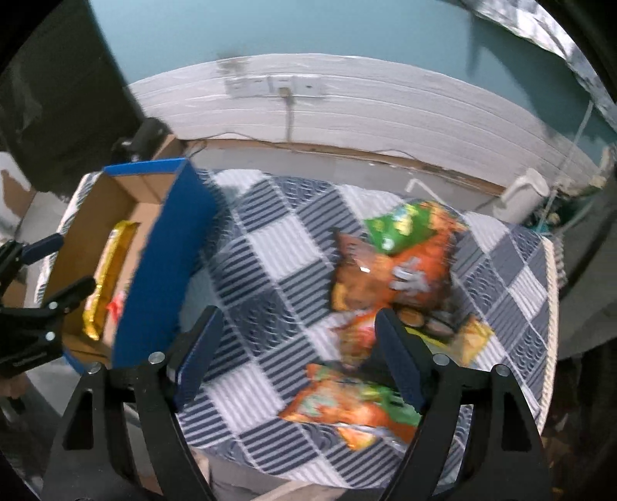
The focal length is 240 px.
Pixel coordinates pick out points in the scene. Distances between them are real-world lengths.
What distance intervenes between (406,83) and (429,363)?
749mm

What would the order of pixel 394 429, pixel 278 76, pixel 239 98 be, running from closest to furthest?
pixel 394 429 < pixel 278 76 < pixel 239 98

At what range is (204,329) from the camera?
0.088 m

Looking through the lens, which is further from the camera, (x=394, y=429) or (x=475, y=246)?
(x=475, y=246)

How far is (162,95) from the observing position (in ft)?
2.368

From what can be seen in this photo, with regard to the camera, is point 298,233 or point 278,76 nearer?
point 298,233

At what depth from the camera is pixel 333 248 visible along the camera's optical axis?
1.047 feet

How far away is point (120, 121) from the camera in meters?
0.711

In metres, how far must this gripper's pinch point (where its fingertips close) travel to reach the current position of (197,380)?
0.068

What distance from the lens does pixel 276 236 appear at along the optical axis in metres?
0.324

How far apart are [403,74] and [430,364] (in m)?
0.741

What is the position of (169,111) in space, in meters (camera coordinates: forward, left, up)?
(0.809, 0.569, 0.609)

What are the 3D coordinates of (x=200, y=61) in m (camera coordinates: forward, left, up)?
(0.578, 0.337, 0.649)

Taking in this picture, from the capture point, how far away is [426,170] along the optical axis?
0.802 metres

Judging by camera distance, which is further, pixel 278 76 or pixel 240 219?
pixel 278 76

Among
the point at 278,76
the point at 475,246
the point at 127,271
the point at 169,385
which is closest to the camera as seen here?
the point at 169,385

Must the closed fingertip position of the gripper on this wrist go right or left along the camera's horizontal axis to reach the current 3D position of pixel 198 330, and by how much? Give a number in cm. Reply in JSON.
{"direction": "left", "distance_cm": 4.1}

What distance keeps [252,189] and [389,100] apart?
1.885 feet

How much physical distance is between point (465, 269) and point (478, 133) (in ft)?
2.022

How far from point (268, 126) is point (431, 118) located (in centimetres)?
59.3

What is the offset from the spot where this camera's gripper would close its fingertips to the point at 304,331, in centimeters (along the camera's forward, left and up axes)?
(15.1, -0.6, -6.3)

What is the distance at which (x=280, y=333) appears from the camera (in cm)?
27.9

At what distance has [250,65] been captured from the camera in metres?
0.585

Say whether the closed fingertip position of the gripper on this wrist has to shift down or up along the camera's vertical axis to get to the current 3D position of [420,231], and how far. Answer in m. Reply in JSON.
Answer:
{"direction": "up", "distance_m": 0.059}

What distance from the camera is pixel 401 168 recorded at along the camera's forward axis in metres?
0.820

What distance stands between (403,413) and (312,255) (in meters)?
0.222

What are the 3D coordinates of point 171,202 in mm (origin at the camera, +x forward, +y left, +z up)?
(249, 149, 56)
